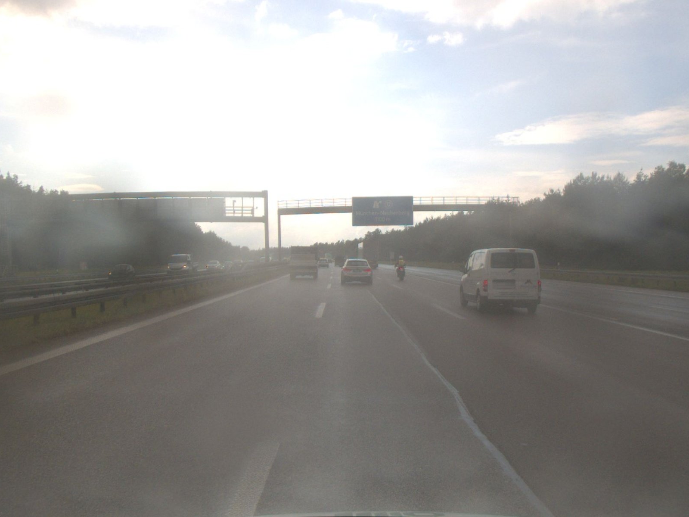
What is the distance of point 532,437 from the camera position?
6.11 metres

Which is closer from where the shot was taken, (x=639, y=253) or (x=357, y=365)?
(x=357, y=365)

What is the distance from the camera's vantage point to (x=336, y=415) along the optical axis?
6.84 metres

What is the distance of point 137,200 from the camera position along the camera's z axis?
241 feet

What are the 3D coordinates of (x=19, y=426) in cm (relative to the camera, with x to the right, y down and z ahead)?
(-291, 143, 627)

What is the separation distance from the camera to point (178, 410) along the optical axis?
688 centimetres

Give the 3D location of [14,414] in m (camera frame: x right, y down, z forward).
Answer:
(-3.18, 1.43, 6.75)

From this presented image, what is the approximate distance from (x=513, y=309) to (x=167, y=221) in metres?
59.6

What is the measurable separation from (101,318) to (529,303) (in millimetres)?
10862

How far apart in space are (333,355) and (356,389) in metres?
3.02

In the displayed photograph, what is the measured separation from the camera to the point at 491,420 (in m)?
6.59

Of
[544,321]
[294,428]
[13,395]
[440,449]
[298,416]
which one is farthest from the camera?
[544,321]

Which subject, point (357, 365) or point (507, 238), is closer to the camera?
point (357, 365)

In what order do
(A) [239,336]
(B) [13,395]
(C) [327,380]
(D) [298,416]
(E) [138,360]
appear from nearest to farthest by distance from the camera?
(D) [298,416], (B) [13,395], (C) [327,380], (E) [138,360], (A) [239,336]

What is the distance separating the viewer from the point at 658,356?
10.8m

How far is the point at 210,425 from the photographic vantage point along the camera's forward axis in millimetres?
6252

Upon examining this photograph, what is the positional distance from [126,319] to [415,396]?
10913 millimetres

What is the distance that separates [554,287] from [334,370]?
11112 mm

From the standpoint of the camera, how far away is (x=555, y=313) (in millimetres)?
18589

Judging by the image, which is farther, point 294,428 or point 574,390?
point 574,390

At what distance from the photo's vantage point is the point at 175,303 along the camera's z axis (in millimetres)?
22656

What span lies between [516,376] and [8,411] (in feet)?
19.6

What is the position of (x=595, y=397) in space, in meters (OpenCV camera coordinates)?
(2.77, 1.47, 7.67)
